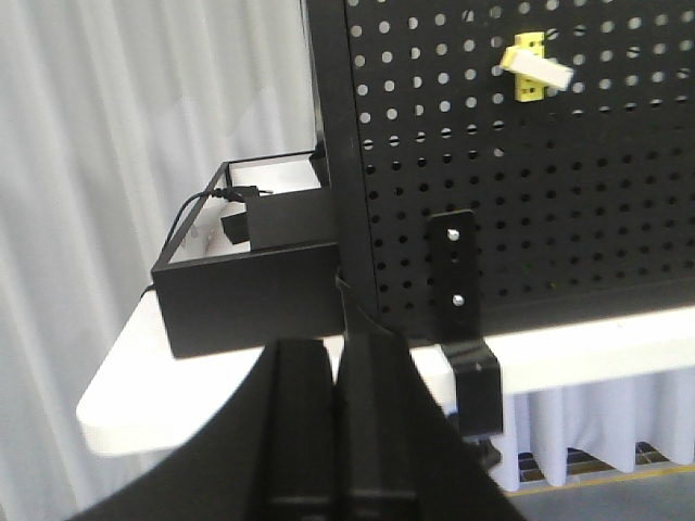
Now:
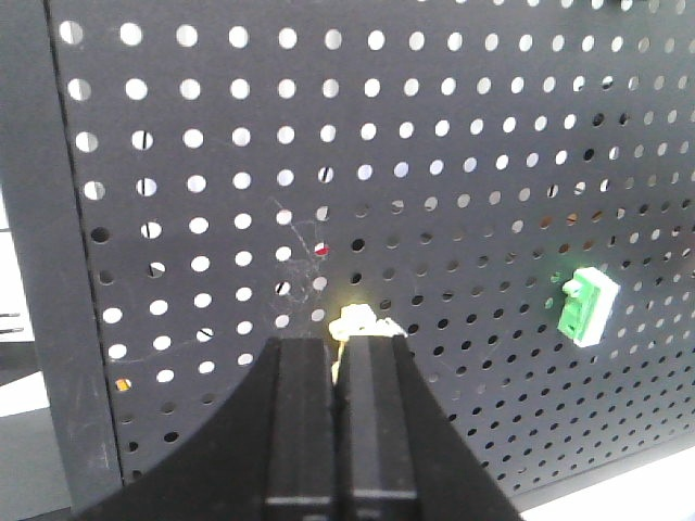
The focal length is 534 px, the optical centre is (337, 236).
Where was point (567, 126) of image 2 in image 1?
out of view
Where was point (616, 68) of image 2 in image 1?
out of view
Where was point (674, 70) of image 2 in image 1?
out of view
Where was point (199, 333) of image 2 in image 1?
[413, 48]
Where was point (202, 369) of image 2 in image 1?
[416, 80]
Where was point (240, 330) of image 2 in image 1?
[441, 47]
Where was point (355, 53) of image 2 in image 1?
out of view
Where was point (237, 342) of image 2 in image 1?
[439, 58]
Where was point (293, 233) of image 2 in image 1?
out of view
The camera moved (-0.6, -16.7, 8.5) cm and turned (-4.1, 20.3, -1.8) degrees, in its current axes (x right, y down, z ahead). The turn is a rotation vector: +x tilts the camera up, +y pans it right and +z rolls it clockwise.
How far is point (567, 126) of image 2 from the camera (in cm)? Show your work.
Same point in image 1: out of view, so can't triangulate
Estimated depth ≈ 23.0 cm
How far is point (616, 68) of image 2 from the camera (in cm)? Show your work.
Same point in image 1: out of view, so can't triangulate
Estimated depth ≈ 22.7 cm
